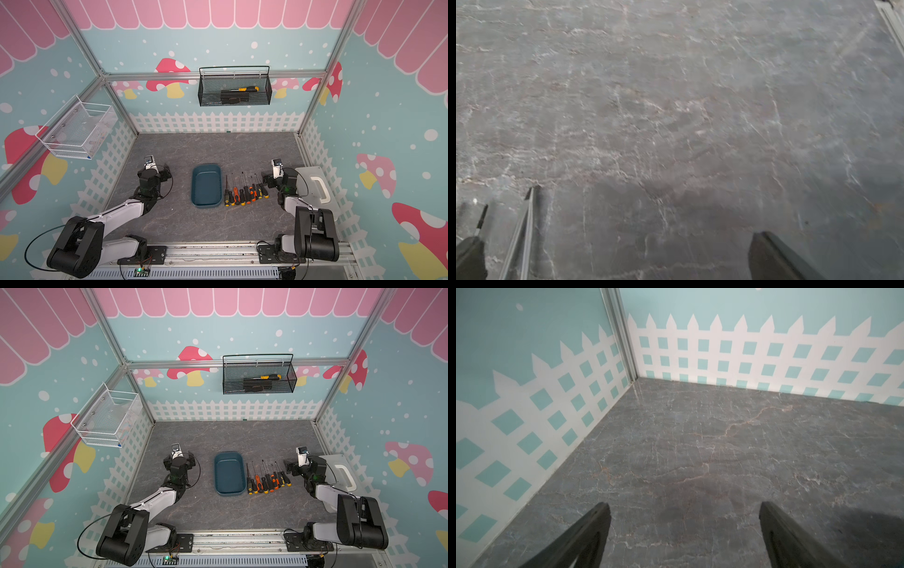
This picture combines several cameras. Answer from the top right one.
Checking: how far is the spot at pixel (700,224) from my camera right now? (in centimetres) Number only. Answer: 19.9
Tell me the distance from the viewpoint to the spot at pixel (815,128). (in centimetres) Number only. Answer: 25.7
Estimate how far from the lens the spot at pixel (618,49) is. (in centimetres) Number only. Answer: 26.3
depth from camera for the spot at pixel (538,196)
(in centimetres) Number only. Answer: 18.2
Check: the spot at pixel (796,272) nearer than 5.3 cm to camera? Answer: no
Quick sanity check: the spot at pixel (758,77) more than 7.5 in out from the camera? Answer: yes
